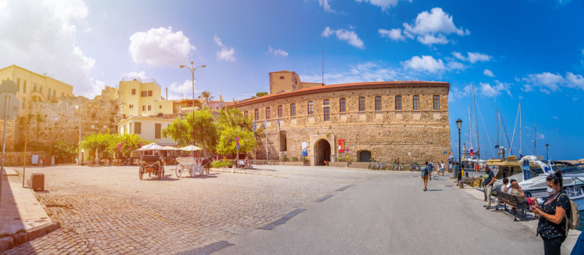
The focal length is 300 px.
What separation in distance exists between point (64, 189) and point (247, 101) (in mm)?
36371

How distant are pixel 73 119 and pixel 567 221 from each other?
7065cm

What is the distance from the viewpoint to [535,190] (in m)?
11.7

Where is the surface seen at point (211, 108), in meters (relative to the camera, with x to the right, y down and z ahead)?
(-19.00, -4.60, 70.06)

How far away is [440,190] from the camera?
50.3ft

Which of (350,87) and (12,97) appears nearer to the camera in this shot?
(12,97)

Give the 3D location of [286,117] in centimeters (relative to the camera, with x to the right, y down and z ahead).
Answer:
(-77, -154, 4369)

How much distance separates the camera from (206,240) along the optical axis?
5781 millimetres

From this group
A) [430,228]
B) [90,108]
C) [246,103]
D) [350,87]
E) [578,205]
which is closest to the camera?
[430,228]

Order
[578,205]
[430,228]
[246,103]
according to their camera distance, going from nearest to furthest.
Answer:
[430,228]
[578,205]
[246,103]

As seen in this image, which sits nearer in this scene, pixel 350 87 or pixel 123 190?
pixel 123 190

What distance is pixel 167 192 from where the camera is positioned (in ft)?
40.9

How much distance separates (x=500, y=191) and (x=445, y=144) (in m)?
27.7

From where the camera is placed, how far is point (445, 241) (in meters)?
5.94

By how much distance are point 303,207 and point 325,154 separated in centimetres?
3464

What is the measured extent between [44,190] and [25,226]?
864 cm

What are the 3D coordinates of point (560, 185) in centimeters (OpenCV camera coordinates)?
(400, 87, 443)

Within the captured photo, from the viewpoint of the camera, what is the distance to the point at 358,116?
126ft

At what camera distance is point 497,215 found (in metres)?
8.98

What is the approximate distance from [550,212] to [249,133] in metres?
34.7

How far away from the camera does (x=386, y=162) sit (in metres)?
36.2

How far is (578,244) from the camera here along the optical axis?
138 inches
